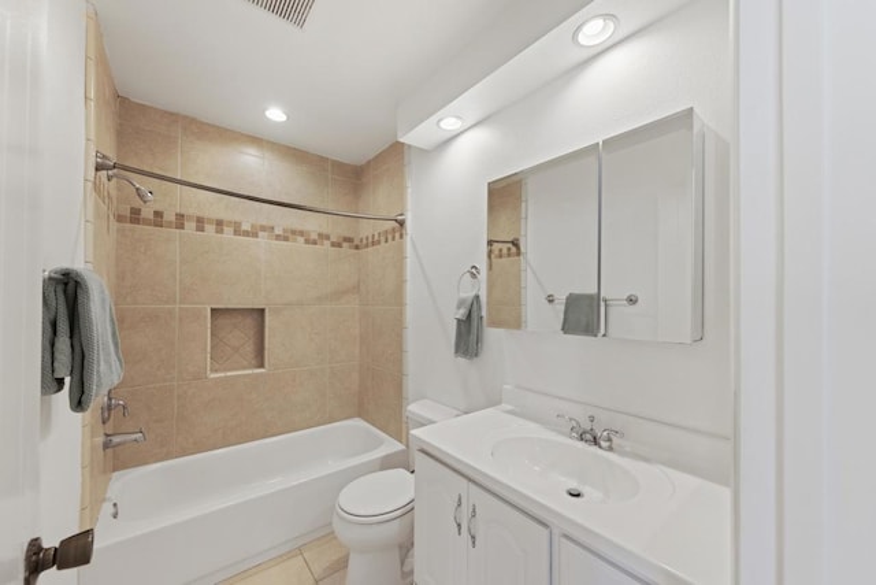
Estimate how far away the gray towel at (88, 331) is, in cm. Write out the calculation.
Edges: (82, 268), (82, 413)
Real span ≈ 33.4 cm
Span in the image = 413 - 268 = 145 px
Focal length ≈ 350 px
Depth = focal length × real span / span in the image = 350 × 33.4 / 145 = 80.6 cm
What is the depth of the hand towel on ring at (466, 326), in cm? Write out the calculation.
Edges: (469, 293), (467, 359)
Real span ≈ 33.9 cm
Span in the image = √((469 - 467)² + (359 - 293)²) = 66 px
Depth = focal length × real span / span in the image = 350 × 33.9 / 66 = 179.8 cm
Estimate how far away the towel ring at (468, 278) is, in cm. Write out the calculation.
Edges: (471, 265), (471, 294)
Real span ≈ 15.2 cm
Span in the image = 294 - 265 = 29 px
Depth = focal length × real span / span in the image = 350 × 15.2 / 29 = 183.4 cm
